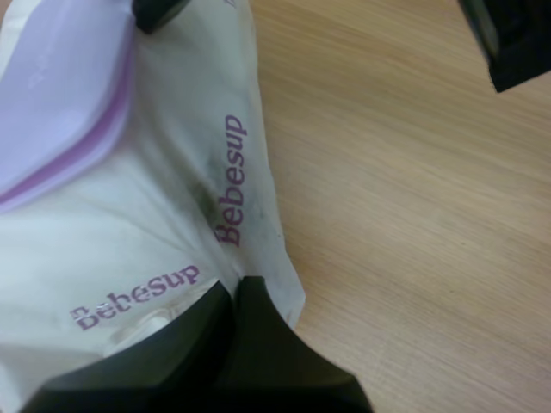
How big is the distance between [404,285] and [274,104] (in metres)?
0.132

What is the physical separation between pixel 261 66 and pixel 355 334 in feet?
0.574

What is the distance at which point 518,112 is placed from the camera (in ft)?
0.726

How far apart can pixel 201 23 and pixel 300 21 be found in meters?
0.131

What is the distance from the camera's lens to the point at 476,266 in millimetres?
181

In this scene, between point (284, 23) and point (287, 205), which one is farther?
point (284, 23)

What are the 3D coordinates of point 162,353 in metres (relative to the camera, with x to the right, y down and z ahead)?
(-0.025, 0.031, 0.071)

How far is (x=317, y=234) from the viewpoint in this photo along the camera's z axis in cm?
18.4

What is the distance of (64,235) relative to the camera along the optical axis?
10.8 centimetres

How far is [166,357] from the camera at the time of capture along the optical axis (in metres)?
0.069

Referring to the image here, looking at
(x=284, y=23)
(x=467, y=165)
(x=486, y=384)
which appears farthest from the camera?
(x=284, y=23)

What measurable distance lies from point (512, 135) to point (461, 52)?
72mm

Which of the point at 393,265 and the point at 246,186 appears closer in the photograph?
the point at 246,186

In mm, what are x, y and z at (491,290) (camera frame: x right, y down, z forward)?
(112, 45, 177)

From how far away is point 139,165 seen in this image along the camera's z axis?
0.106 meters

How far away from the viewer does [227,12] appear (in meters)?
0.144

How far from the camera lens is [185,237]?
114 mm

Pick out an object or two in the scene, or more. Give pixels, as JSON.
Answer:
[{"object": "pale purple lid", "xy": [60, 95]}]
